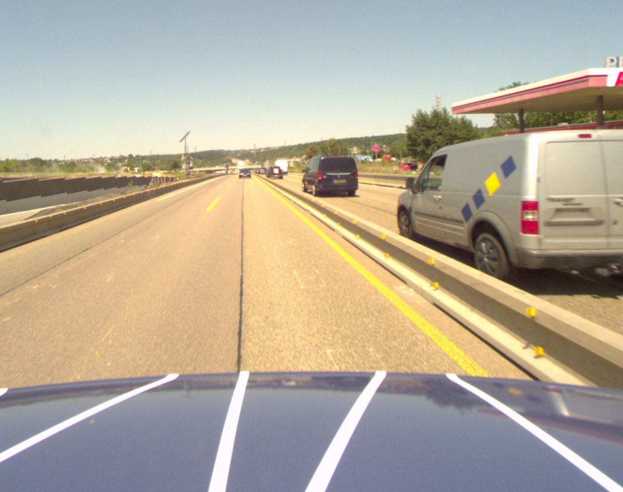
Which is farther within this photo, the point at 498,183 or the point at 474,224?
the point at 474,224

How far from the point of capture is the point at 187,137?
46470 millimetres

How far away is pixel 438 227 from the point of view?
21.9ft

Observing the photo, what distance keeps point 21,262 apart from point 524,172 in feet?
27.5

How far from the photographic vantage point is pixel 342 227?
349 inches

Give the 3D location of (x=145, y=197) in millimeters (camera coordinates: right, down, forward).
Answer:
(-8744, -2409, 19794)

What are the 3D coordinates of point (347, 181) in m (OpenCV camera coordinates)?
(1.33, -2.73, 17.18)

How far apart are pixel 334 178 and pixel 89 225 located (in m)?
9.69

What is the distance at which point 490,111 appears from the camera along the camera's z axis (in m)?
30.1

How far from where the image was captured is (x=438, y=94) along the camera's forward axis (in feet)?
211

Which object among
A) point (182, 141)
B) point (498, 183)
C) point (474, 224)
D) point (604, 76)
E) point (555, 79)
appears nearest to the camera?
point (498, 183)

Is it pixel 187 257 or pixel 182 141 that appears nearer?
pixel 187 257

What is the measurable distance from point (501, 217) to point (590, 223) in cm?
115

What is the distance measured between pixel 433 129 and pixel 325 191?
156 feet

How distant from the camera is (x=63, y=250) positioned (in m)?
8.21

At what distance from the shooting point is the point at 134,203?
17.5 meters

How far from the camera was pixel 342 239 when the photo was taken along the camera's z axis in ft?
27.9

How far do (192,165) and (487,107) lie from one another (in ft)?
110

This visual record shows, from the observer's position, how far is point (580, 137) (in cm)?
3906

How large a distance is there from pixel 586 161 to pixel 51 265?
7815 millimetres

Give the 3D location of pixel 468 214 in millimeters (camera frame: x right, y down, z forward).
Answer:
(1949, -451, 5660)

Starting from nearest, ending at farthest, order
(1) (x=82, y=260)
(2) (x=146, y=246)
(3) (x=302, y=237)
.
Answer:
(1) (x=82, y=260) → (2) (x=146, y=246) → (3) (x=302, y=237)

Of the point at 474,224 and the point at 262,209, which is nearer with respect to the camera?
the point at 474,224
